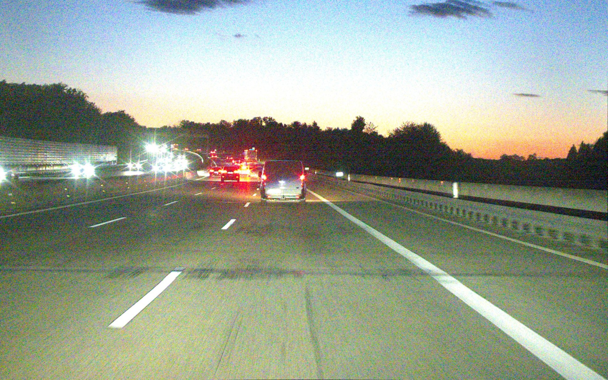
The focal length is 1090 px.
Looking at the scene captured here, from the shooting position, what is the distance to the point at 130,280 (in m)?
15.1

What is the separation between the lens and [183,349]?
9.52 meters

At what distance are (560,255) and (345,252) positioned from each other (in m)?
4.12

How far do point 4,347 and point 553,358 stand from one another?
15.5ft

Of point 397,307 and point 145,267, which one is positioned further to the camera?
point 145,267

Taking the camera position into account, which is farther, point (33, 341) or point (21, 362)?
point (33, 341)

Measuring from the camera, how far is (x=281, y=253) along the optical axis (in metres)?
20.2

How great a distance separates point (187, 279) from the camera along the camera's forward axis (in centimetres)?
1522

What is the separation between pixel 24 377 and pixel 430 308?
575 centimetres

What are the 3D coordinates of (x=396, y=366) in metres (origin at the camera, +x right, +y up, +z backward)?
(0.76, -1.44, -8.71)

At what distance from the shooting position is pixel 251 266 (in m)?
17.5

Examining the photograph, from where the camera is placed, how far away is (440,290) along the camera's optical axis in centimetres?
1444

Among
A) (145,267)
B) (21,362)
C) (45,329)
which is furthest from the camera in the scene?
(145,267)

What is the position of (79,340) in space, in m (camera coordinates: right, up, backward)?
(-2.01, -1.39, -9.82)

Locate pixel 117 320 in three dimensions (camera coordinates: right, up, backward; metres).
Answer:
(-1.90, -1.37, -11.13)

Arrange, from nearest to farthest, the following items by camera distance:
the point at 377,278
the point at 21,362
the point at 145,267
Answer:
the point at 21,362 < the point at 377,278 < the point at 145,267

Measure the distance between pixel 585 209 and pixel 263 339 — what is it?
17.1 metres

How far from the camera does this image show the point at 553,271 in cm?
1742

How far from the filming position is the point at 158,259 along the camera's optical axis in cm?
1855

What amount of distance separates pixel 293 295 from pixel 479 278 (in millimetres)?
3570

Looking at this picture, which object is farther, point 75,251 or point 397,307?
point 75,251

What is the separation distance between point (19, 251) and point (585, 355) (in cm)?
1282

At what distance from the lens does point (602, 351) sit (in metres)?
9.64
